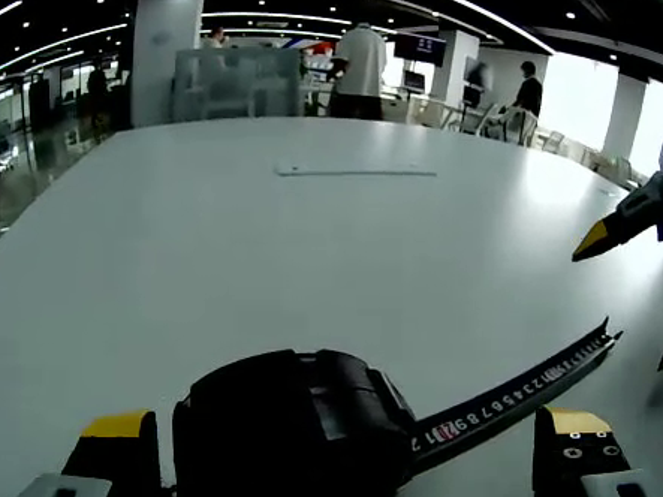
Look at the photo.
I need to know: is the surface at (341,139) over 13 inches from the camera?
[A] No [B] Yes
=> B
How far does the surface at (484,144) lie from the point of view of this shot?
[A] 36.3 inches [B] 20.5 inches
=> A
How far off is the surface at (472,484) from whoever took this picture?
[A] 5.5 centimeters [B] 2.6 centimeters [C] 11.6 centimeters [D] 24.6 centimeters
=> C
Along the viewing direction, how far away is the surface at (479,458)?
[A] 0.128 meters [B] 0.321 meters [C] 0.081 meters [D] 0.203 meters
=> A
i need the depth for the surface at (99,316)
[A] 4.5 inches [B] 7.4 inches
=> B
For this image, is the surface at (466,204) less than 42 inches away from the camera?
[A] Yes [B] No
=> A
